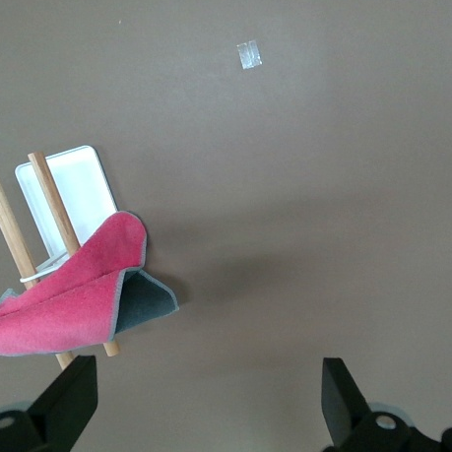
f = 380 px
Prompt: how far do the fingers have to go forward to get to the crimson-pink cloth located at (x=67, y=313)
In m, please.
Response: about 0.205 m

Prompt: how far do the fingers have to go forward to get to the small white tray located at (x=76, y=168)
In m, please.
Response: about 0.335 m

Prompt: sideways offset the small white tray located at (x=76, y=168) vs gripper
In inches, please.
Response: 7.7 in to the left

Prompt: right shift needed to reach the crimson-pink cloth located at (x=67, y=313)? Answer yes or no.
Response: no

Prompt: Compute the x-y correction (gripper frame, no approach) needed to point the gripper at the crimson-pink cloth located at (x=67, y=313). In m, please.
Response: 0.155 m to the left, then 0.048 m down

